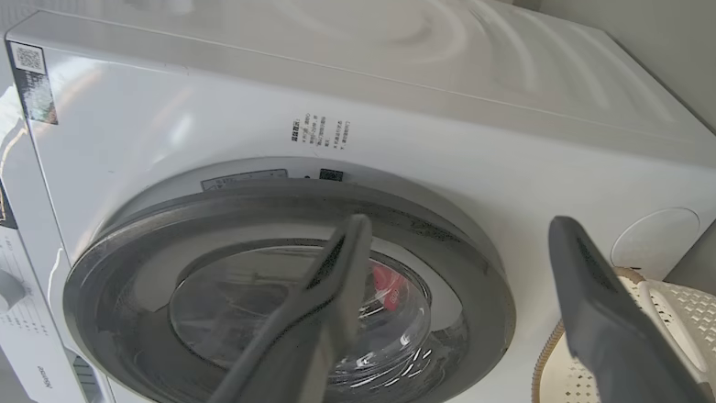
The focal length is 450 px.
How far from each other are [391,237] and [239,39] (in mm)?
214

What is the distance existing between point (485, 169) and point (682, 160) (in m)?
0.21

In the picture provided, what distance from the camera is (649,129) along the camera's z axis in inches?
17.35

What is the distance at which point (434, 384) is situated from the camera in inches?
23.57

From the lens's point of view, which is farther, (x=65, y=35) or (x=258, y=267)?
(x=258, y=267)

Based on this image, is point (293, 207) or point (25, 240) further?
point (25, 240)

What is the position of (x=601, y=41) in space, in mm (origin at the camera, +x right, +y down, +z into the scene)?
(399, -265, 677)

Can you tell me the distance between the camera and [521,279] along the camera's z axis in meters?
0.51

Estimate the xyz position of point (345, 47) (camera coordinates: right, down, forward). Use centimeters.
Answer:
(-1.2, -14.8, 44.1)

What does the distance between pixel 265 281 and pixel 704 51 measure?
0.62 m

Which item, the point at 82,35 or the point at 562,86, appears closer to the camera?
the point at 82,35

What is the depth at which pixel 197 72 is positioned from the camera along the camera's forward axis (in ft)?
1.18

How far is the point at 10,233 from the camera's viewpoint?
463mm

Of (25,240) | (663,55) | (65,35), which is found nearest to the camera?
(65,35)

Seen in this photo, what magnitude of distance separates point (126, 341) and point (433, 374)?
0.36 meters

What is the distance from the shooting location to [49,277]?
498 mm

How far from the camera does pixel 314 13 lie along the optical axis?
19.43 inches

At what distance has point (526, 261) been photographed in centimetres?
48.5

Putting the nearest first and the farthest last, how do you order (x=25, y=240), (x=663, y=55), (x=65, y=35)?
(x=65, y=35) → (x=25, y=240) → (x=663, y=55)

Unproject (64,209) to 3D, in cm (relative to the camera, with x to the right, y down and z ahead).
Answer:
(-25.4, 0.7, 44.4)

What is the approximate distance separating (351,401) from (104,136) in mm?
469

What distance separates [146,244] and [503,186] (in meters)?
0.32

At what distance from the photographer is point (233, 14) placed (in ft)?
1.47
